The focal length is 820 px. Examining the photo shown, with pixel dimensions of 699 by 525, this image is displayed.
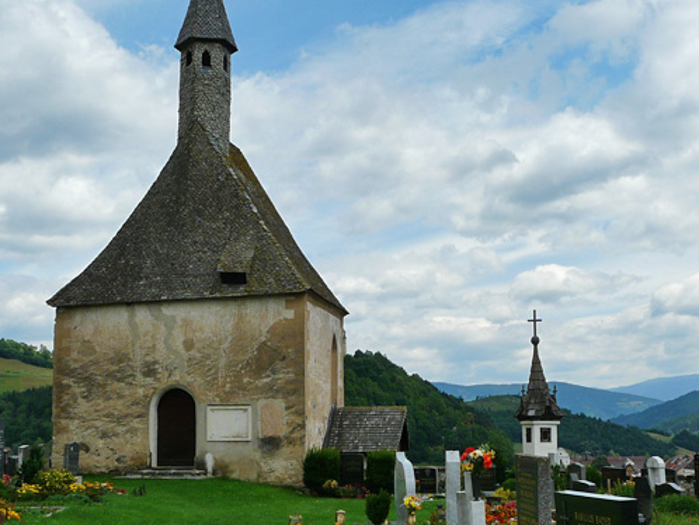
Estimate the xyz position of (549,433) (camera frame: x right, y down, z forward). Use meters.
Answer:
(7.06, 6.03, 28.87)

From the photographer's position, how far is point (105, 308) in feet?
90.5

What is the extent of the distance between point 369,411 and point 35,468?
12396mm

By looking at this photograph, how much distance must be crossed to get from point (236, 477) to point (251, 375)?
10.7ft

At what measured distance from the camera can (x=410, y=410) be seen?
45.0m

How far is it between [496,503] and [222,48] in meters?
20.0

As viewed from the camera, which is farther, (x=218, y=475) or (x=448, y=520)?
(x=218, y=475)

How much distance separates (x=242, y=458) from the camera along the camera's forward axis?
1021 inches

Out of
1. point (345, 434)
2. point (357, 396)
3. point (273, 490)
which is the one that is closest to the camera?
point (273, 490)

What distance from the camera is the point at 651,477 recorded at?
21054 mm

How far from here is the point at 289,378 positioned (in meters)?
25.9

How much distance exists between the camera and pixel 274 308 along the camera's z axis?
26315 mm

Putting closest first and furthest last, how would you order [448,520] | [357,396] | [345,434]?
[448,520], [345,434], [357,396]

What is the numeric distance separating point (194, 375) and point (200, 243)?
4.55 meters

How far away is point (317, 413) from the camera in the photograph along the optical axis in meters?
27.6

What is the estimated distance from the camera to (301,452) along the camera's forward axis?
25.5m

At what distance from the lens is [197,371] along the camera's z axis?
2662 cm

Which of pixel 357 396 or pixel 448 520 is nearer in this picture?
pixel 448 520

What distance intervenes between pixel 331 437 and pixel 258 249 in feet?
23.5

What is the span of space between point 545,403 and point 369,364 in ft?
65.0

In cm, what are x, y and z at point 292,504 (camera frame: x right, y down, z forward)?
(-150, 638, 2146)

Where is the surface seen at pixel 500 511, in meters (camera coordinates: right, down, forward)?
(2.85, 4.71, 15.42)

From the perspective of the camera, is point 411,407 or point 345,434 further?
point 411,407
